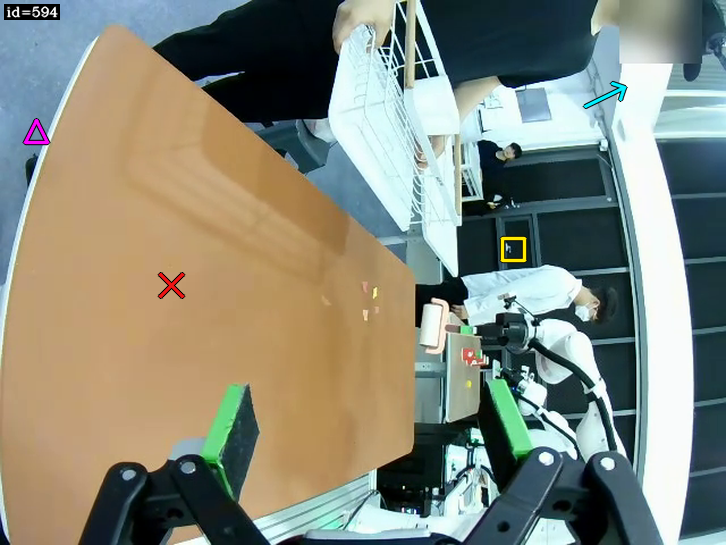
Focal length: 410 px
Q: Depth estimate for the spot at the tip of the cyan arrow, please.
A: I'd say 2.64 meters.
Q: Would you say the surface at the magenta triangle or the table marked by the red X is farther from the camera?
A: I think the surface at the magenta triangle.
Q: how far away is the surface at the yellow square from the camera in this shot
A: It's about 3.63 meters away.
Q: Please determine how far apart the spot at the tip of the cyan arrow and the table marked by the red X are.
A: Just about 3.60 meters.
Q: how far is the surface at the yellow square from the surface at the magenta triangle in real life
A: That's roughly 3.62 meters.
